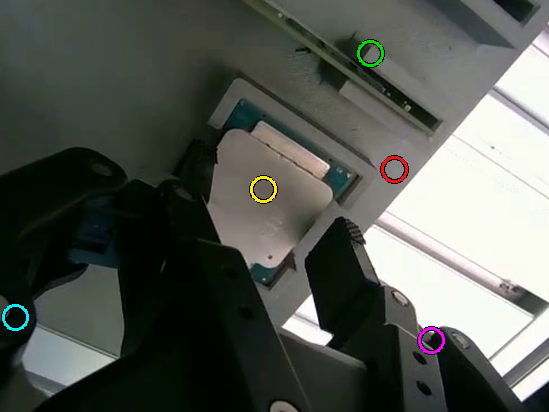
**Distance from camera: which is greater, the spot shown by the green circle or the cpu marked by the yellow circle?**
the cpu marked by the yellow circle

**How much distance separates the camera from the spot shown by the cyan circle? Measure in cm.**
6.1 centimeters

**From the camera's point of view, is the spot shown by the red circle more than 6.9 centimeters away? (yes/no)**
yes

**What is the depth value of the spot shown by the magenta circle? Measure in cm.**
11.7 centimeters

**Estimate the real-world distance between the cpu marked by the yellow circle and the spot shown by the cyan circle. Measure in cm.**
9.7 centimeters

